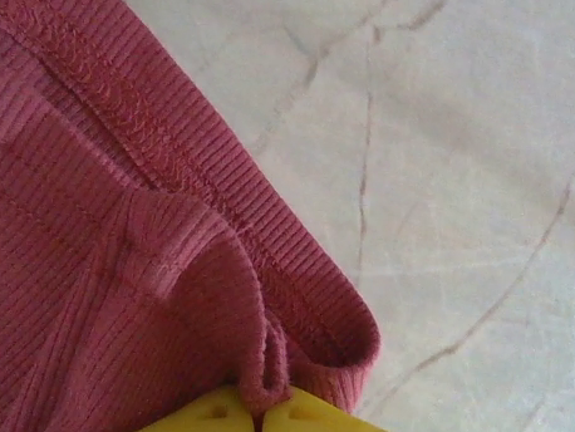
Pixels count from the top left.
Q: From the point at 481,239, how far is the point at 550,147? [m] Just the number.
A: 0.029
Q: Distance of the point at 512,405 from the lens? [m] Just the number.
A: 0.118
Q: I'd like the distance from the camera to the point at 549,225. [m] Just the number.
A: 0.121
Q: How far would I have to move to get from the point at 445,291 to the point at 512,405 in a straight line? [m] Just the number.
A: 0.033
